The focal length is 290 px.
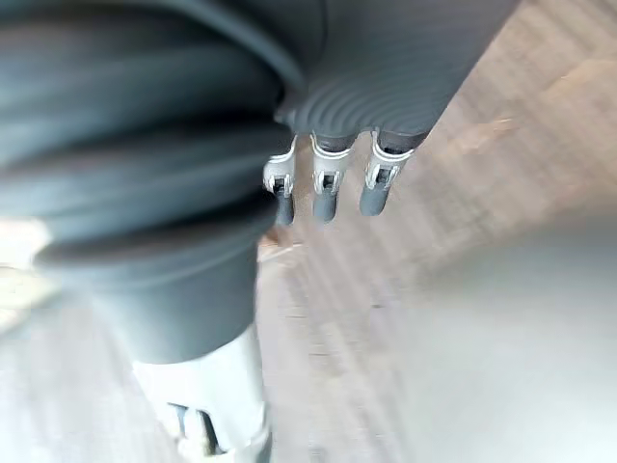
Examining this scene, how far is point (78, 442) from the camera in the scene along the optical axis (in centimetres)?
75.6

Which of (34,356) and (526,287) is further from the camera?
(34,356)

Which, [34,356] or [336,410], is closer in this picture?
[336,410]

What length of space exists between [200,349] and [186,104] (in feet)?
0.160

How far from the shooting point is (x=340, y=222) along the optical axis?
605 mm

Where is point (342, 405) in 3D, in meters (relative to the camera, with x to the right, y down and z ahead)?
(0.077, 0.299, 0.536)

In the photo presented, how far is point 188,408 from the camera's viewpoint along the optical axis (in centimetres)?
7.3

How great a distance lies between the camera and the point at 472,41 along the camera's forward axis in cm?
6.4

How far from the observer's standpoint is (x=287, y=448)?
557 millimetres

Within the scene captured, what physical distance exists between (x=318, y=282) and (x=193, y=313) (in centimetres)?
54.6

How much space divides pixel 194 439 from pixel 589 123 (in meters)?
0.701

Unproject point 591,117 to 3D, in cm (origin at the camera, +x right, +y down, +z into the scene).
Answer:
(49.0, -21.2, 48.1)

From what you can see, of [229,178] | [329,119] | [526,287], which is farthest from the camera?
[526,287]

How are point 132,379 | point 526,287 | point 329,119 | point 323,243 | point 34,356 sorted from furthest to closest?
point 34,356
point 132,379
point 323,243
point 526,287
point 329,119

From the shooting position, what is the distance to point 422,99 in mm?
78

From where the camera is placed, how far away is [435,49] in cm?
6.3

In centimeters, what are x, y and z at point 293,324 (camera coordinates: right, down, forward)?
(-1.5, 16.8, 60.1)

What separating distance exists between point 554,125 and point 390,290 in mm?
400

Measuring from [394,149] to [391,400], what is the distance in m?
0.510

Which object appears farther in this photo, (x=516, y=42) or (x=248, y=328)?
(x=516, y=42)

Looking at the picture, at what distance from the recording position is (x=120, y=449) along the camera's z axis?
0.698 meters

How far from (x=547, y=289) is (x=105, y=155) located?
596 mm

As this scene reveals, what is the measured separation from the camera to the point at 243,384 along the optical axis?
0.074 meters
